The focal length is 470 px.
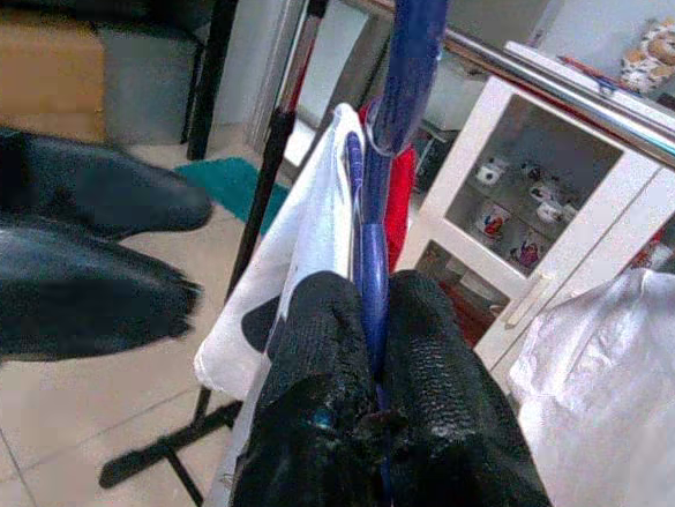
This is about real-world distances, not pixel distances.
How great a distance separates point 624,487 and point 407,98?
47.6 cm

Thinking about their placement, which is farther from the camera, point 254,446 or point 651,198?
point 651,198

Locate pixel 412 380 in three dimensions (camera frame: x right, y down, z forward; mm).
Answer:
(10, 18, 65)

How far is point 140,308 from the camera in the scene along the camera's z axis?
0.296 ft

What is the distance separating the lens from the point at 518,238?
1.073 metres

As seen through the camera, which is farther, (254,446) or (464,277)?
(464,277)

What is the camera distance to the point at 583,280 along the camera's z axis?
899mm

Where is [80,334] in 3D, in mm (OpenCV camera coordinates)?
(-50, 16, 90)

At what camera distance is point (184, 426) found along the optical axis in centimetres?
91.9

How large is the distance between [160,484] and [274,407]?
37.08 inches

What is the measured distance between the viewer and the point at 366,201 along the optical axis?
0.085 metres

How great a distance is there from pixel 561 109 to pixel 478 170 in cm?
64.9

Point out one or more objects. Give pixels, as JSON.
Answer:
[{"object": "purple hanger", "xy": [406, 88]}]

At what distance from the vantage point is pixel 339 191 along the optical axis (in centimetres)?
12.7

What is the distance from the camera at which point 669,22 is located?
0.974 m

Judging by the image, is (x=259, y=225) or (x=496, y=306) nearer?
(x=259, y=225)

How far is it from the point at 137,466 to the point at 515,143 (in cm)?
96.9

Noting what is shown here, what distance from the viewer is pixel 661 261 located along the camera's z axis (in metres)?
0.869
